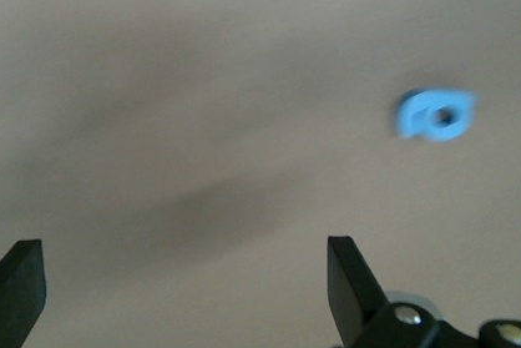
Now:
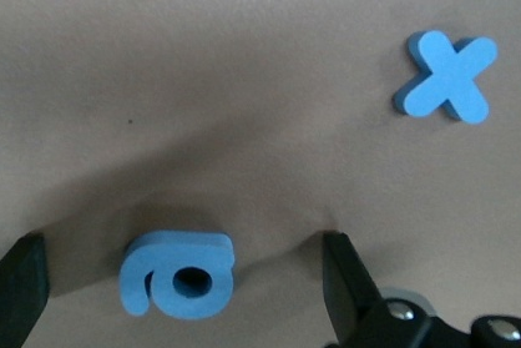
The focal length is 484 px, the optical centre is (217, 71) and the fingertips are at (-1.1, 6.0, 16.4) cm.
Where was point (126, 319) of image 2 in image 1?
[398, 142]
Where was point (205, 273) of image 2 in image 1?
[452, 112]
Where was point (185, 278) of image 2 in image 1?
[439, 115]
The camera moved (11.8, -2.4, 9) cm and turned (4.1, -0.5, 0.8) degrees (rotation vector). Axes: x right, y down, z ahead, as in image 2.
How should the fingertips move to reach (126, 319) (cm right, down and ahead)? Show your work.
In image 1: (398, 142)
Lens distortion: small
Corrected for the turn = (398, 142) rotated by (-4.1, 0.5, -0.8) degrees = (406, 175)
Parallax in x = 406 - 126 = 280 px
Pixels from centre = 406 - 217 = 189 px
Depth = (focal length * move right - pixels from centre * move ahead) / parallax = (484 * 11.8 - 189 * 9) / 280 = (5711.2 - 1701) / 280 = 4010.2 / 280 = 14.3 cm
Right of the camera = (x - centre x) * depth / focal length = (126 - 217) * 14.3 / 484 = -2.7 cm
Down from the camera = (y - centre y) * depth / focal length = (319 - 71) * 14.3 / 484 = 7.3 cm
From the fingertips = (right, down, depth) - fingertips = (-2.7, 7.3, 14.3) - (-1.1, 6.0, 16.4) = (-1.6, 1.3, -2.1) cm
Between the fingers? maybe
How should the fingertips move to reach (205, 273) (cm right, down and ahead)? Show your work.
In image 1: (452, 112)
Lens distortion: small
Corrected for the turn = (452, 112) rotated by (-4.1, 0.5, -0.8) degrees = (460, 144)
Parallax in x = 460 - 205 = 255 px
Pixels from centre = 460 - 217 = 243 px
Depth = (focal length * move right - pixels from centre * move ahead) / parallax = (484 * 11.8 - 243 * 9) / 255 = (5711.2 - 2187) / 255 = 3524.2 / 255 = 13.8 cm
Right of the camera = (x - centre x) * depth / focal length = (205 - 217) * 13.8 / 484 = -0.3 cm
Down from the camera = (y - centre y) * depth / focal length = (273 - 71) * 13.8 / 484 = 5.8 cm
From the fingertips = (right, down, depth) - fingertips = (-0.3, 5.8, 13.8) - (-1.1, 6.0, 16.4) = (0.8, -0.2, -2.6) cm
Between the fingers? maybe
